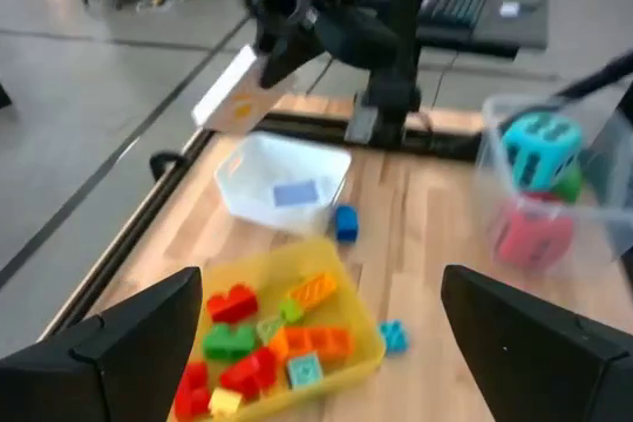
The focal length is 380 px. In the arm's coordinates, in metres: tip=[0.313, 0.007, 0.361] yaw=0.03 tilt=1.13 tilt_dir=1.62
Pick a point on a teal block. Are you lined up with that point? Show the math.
Teal block: pixel (304, 365)
Spot straight below the gripper: below the picture
Gap right in the picture ≈ -0.009 m
Gap up in the picture ≈ 0.115 m
Picture right, in the arm's axes = (cos(yaw), sin(yaw)) = (cos(0.03), sin(0.03)) = (1.000, 0.030)
Picture up, in the arm's axes = (-sin(yaw), cos(yaw)) = (-0.030, 1.000)
Move = gap right * picture right + gap up * picture up = -0.009 * (1.000, 0.030) + 0.115 * (-0.030, 1.000) = (-0.012, 0.115) m
New position = tip + move = (0.313, 0.007) + (-0.012, 0.115) = (0.301, 0.122) m
Distance to move = sqrt((-0.012)^2 + 0.115^2) = 0.116 m
Lined up (within 0.02 m)? 0.116 >= 0.02, so no
